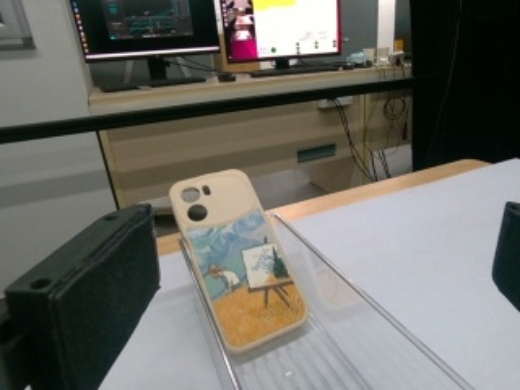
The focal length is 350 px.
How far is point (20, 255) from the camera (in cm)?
126.8
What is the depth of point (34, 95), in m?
1.139
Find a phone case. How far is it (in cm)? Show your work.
Pixel: (251, 291)
Edges: (202, 175), (271, 339)
Size in pixels = sqrt((271 - 202)^2 + (339 - 175)^2) = 178 px
Physical size ≈ 16.8 cm
Depth = focal length * physical size / size in pixels = 350 * 16.8 / 178 = 33.0 cm
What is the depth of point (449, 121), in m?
1.529
